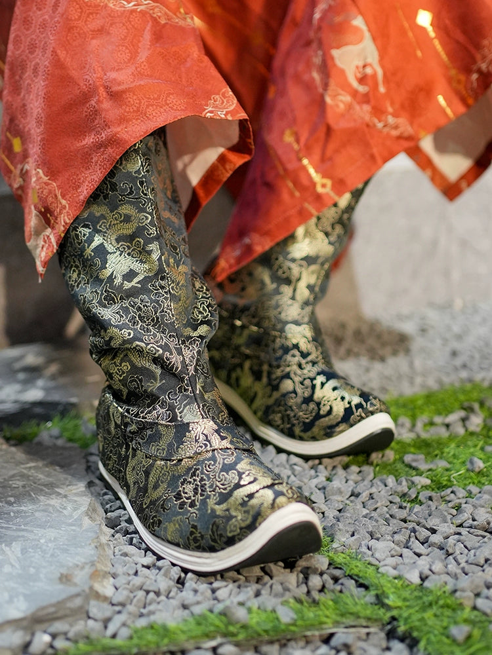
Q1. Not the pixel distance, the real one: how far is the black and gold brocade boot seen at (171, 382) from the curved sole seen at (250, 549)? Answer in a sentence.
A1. In the real scene, the black and gold brocade boot seen at (171, 382) and the curved sole seen at (250, 549) are separated by 19.4cm, point to point.

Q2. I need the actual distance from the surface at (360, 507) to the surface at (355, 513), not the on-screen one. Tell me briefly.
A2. The surface at (360, 507) and the surface at (355, 513) are 1.5cm apart.

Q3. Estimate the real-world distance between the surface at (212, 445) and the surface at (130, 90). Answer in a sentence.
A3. The surface at (130, 90) lies at a distance from the surface at (212, 445) of about 36.1cm.

